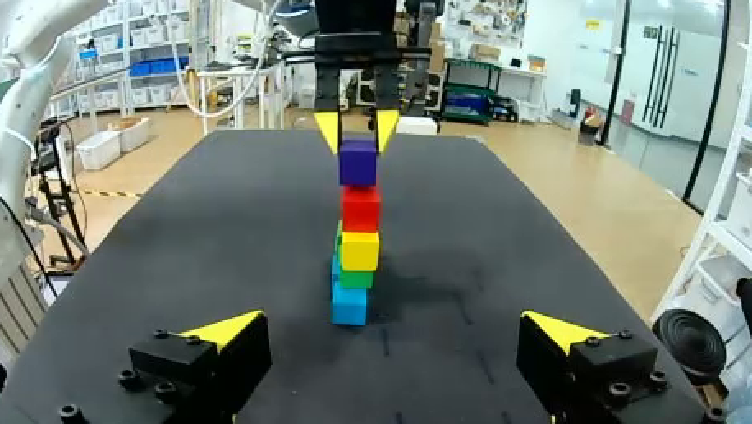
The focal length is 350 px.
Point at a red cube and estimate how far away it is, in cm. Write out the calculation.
Pixel: (360, 202)
Endpoints: (361, 188), (361, 230)
Apparent span = 230 − 188 = 42 px
True span ≈ 3.5 cm
Depth = focal length × true span / apparent span = 350 × 3.5 / 42 = 29.2 cm
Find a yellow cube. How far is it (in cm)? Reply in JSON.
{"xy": [360, 247], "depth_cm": 28.0}
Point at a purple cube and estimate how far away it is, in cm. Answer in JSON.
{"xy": [357, 158], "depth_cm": 27.4}
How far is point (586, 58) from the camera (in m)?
4.22
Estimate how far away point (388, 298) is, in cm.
34.4
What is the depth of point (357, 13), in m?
0.27
